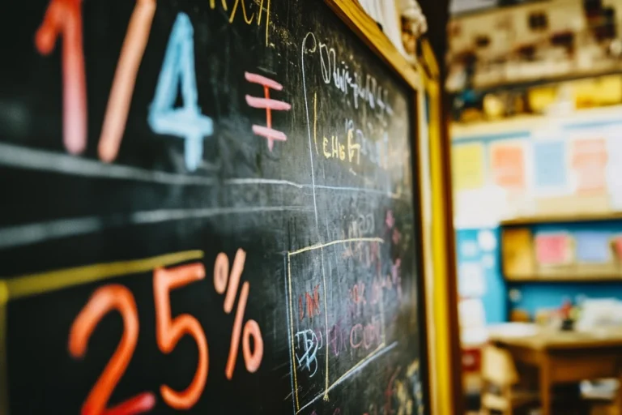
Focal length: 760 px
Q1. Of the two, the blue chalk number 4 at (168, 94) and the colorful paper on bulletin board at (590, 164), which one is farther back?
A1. colorful paper on bulletin board

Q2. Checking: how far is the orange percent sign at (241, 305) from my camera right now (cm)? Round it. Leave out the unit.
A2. 97

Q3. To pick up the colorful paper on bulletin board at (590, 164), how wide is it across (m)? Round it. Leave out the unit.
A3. 0.17

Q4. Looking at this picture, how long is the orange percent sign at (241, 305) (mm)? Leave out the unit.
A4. 153

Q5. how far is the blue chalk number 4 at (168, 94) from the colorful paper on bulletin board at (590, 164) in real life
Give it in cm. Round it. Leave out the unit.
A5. 342

